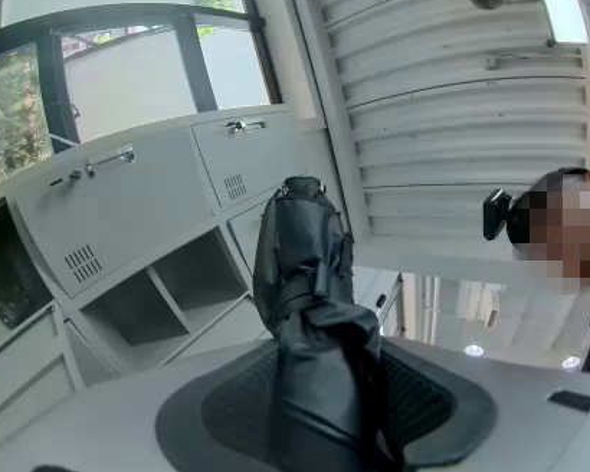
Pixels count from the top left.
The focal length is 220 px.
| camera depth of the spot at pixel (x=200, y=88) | 1.275 meters |
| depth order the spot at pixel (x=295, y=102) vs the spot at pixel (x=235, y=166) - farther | the spot at pixel (x=295, y=102) |
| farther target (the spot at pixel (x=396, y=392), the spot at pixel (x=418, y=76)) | the spot at pixel (x=418, y=76) |
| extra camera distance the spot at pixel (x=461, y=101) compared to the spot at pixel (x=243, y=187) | 0.420 meters |
